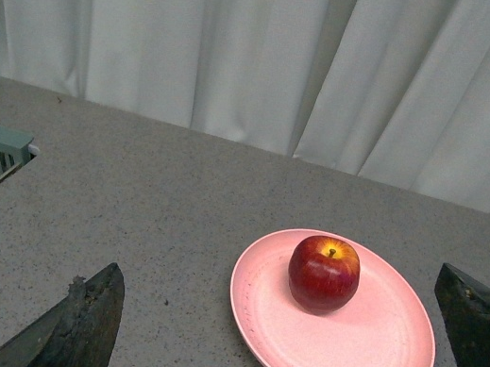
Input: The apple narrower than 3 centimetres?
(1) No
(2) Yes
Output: 1
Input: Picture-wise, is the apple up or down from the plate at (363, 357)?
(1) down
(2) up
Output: 2
